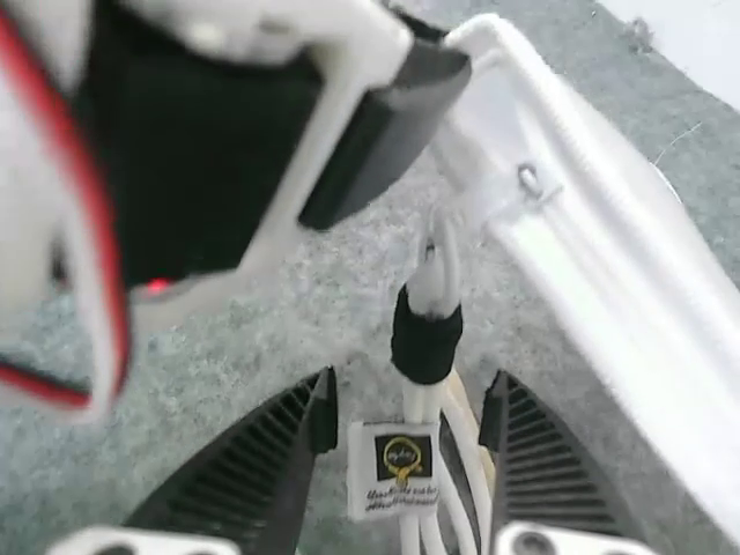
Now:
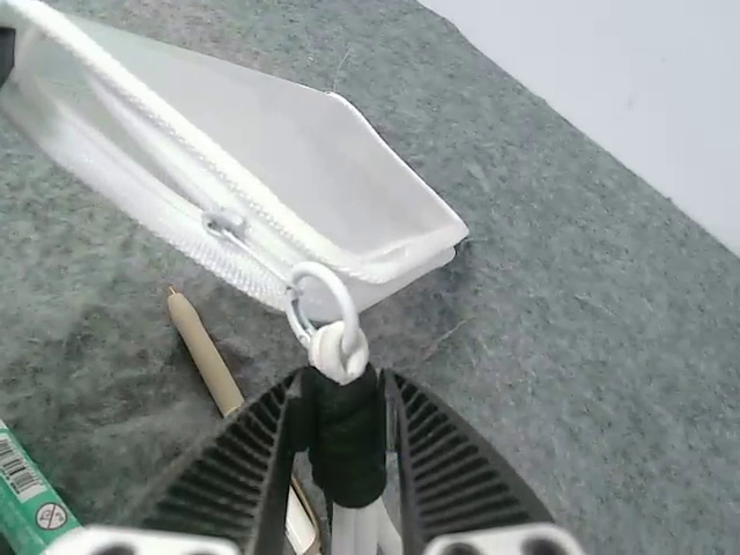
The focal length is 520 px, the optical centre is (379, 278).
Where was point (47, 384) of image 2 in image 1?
hidden
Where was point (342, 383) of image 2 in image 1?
moved
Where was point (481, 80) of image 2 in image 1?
out of view
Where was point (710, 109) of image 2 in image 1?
out of view
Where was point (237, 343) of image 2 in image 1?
hidden
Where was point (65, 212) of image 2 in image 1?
[349, 236]
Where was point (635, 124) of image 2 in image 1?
out of view
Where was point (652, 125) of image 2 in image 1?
out of view
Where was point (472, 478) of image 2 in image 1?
on the gripper
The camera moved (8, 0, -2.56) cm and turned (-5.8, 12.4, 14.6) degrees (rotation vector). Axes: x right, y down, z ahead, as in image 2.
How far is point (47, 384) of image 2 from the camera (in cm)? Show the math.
In image 1: hidden, so can't triangulate
Depth: about 21.2 cm
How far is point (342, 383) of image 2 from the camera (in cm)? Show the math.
In image 1: it moved, so can't triangulate
Depth: about 11.8 cm
